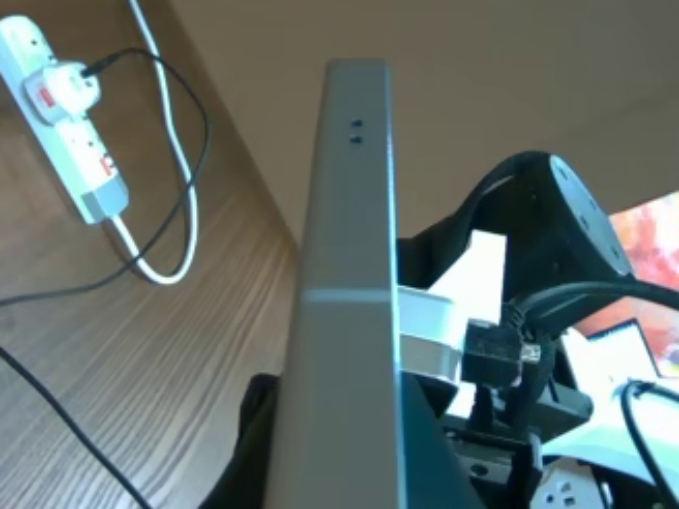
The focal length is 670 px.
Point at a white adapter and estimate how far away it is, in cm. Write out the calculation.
Pixel: (52, 92)
Edge pixels: (13, 17), (123, 209)
Span in the image = sqrt((123 - 13)**2 + (209 - 17)**2) = 221 px
True span ~ 20.2 cm
Depth = focal length * true span / span in the image = 670 * 20.2 / 221 = 61.2 cm
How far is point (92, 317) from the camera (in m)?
0.59
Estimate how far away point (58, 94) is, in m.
0.58
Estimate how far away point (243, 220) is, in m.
0.94
